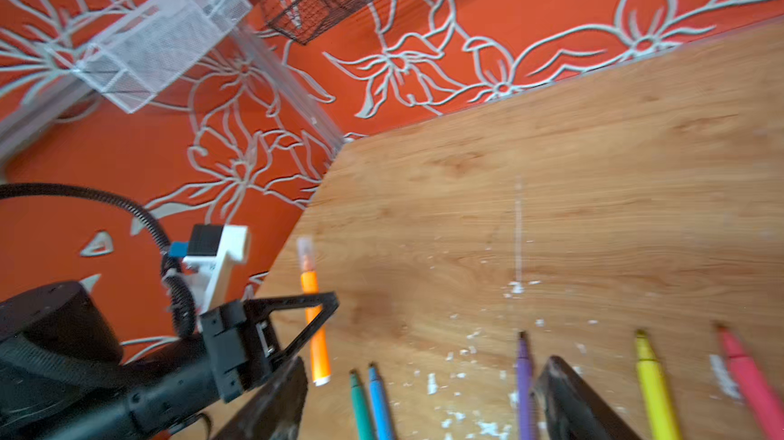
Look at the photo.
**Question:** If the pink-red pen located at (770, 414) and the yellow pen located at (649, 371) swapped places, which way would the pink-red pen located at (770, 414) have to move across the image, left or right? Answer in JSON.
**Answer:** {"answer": "left"}

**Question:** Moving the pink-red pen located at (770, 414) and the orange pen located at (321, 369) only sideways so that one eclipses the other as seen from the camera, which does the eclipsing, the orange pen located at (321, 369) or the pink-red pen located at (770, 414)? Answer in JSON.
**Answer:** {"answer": "the pink-red pen"}

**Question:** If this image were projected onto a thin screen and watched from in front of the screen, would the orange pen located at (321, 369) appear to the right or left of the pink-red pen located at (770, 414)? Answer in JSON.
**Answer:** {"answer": "left"}

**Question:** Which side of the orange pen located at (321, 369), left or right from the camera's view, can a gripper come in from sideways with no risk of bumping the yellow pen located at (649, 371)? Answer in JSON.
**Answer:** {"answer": "left"}

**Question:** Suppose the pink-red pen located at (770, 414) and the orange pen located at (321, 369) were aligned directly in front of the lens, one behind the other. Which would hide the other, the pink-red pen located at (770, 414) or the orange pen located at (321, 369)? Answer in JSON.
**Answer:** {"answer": "the pink-red pen"}

